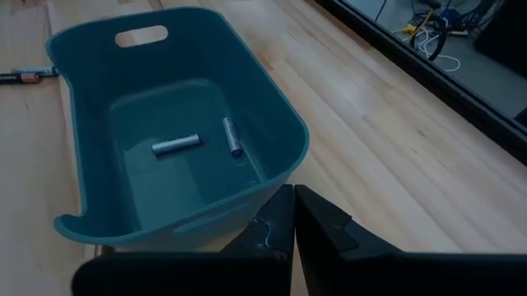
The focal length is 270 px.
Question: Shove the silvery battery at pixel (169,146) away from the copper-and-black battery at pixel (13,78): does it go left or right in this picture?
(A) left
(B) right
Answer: B

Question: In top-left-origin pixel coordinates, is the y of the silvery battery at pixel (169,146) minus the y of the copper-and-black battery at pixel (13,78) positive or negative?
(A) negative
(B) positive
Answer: B

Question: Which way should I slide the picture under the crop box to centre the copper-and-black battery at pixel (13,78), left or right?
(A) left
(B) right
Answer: B

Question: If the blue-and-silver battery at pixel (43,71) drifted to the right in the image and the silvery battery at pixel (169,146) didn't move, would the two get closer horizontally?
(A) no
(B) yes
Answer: B

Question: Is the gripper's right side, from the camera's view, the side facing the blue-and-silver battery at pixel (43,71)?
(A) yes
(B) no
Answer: B

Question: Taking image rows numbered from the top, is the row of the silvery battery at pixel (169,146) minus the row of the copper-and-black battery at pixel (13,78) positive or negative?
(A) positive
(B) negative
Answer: A

